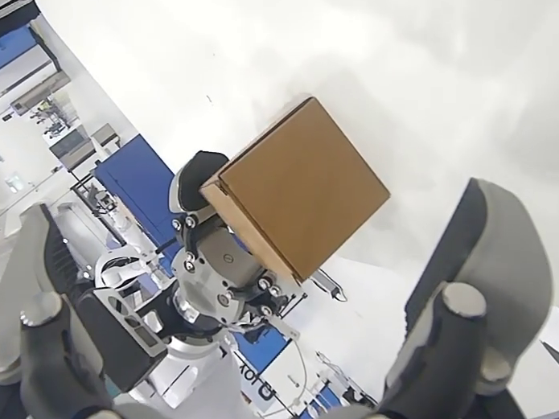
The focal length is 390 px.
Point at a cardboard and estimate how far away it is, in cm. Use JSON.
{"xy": [301, 190], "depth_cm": 23.4}
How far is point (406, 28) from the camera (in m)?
0.16
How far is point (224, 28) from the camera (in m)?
0.27
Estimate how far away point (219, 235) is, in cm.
32.3
